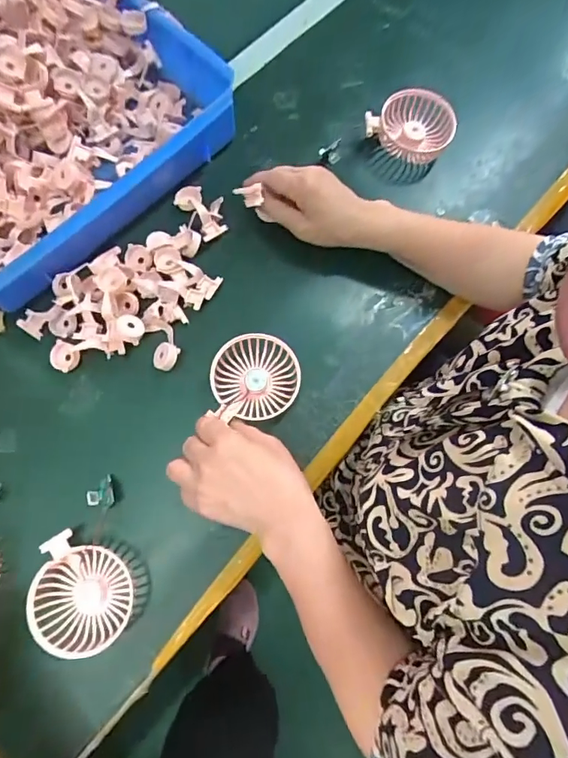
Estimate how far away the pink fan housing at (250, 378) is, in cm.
48.1
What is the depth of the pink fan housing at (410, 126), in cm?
56.3
